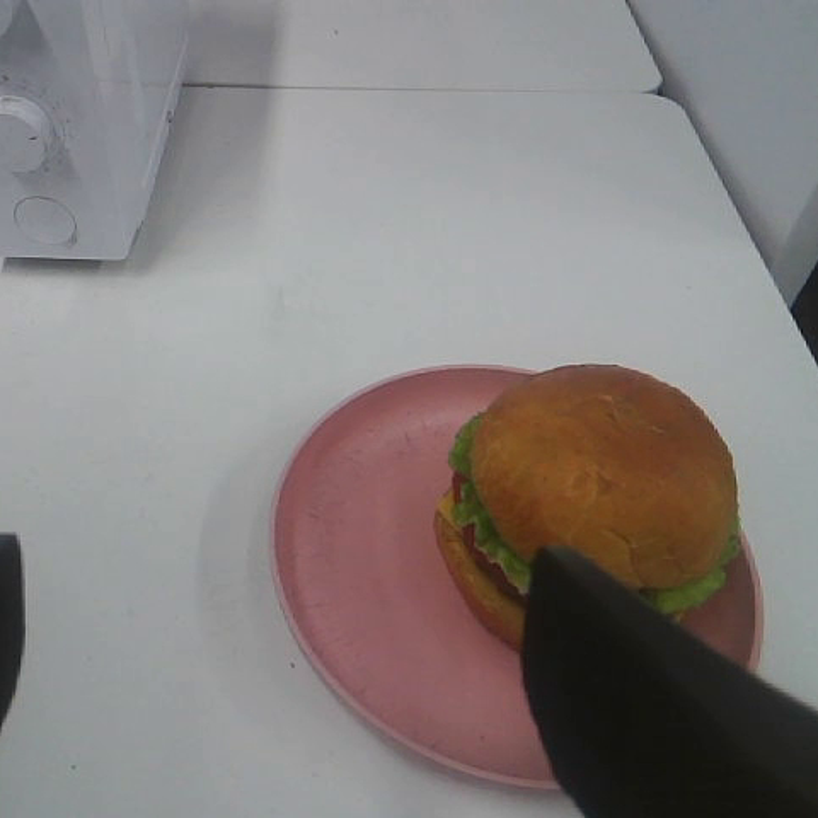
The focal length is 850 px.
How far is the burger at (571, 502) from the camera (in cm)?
30.9
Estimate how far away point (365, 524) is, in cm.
38.8
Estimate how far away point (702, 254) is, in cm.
52.5
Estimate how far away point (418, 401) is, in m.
0.426
